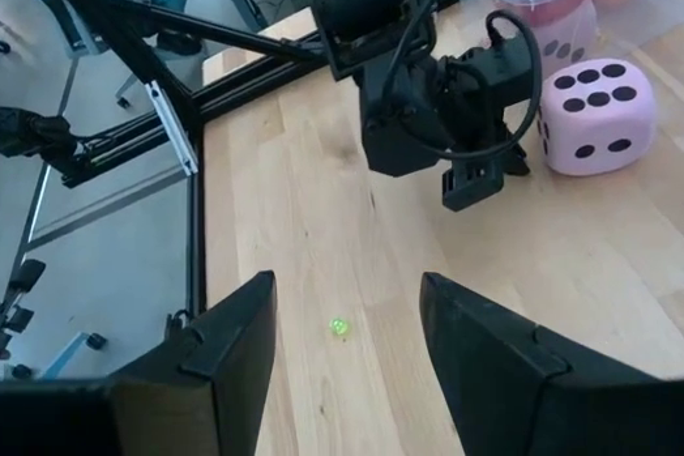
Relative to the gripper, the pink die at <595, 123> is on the right.
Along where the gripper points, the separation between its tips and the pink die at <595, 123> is 26.8 centimeters.
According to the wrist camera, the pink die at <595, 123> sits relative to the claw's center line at 0.5 centimeters up.
